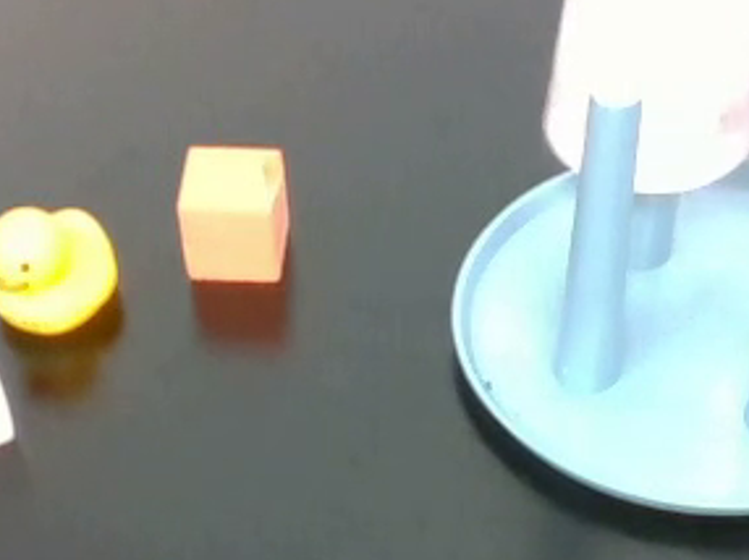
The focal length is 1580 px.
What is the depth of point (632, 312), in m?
0.59
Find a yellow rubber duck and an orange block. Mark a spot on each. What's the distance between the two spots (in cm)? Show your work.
Yellow rubber duck: pixel (51, 262), depth ≈ 59.7 cm
Orange block: pixel (231, 205), depth ≈ 61.6 cm
Difference across the image ≈ 7.1 cm
Depth difference = 61.6 - 59.7 = 1.9 cm
Total distance = √(difference across the image² + depth difference²) = √(7.1² + 1.9²) = 7.3 cm
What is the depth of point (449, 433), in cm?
56.5
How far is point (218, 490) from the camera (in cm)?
55.0
